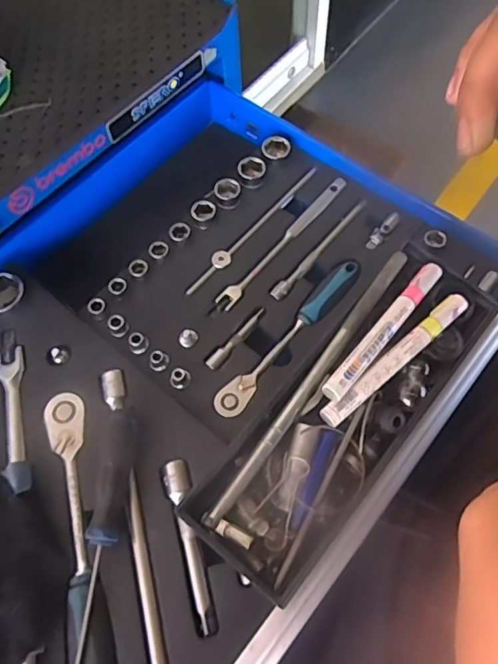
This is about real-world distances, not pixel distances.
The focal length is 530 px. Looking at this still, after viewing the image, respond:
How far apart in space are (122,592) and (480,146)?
0.36 metres

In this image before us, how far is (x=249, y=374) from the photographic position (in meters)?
0.45

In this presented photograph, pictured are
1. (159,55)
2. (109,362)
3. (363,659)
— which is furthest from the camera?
(159,55)

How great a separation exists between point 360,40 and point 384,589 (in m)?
1.78

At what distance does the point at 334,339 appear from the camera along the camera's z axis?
0.40 metres

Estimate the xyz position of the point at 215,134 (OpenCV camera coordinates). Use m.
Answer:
(-0.039, -0.231, 0.624)

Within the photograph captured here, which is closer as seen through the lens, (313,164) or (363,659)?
(363,659)

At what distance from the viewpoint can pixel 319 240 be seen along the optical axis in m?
0.51

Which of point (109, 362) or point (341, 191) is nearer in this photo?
point (109, 362)

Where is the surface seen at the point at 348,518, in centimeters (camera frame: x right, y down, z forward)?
(6.9, 12.9, 36.7)

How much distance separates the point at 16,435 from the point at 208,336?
0.575 feet

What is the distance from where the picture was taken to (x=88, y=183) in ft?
1.83

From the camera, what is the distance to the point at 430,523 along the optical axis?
1.278 ft

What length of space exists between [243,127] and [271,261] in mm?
195

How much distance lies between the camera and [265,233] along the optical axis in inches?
20.41

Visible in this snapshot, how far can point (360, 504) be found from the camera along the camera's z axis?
37.1 centimetres

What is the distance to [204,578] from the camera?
385 millimetres

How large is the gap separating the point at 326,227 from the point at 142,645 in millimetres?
384

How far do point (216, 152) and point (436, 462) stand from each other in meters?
0.42

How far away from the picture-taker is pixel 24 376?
1.492ft

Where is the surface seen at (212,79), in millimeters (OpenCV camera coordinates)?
(-40, -277, 585)

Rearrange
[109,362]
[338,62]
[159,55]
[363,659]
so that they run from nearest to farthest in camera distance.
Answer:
[363,659] → [109,362] → [159,55] → [338,62]

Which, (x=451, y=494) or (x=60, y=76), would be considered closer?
(x=451, y=494)
